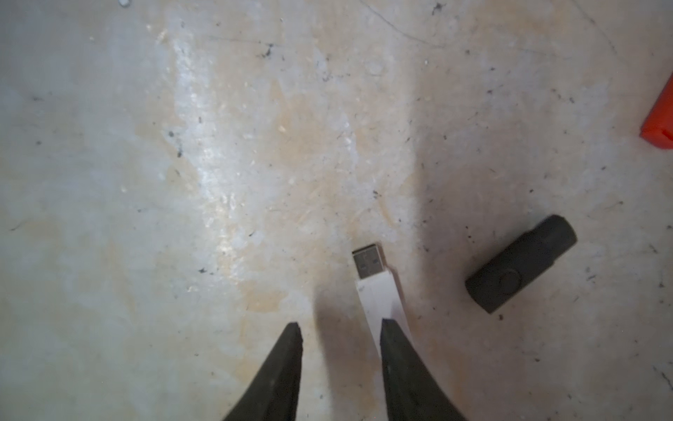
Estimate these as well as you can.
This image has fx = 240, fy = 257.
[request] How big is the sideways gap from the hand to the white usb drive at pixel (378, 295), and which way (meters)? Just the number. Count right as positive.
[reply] +0.018
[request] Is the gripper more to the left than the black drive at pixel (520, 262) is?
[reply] Yes
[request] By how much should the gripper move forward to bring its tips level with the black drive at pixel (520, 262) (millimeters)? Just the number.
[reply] 26
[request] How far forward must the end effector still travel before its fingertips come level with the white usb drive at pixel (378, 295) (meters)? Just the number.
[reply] 0.020
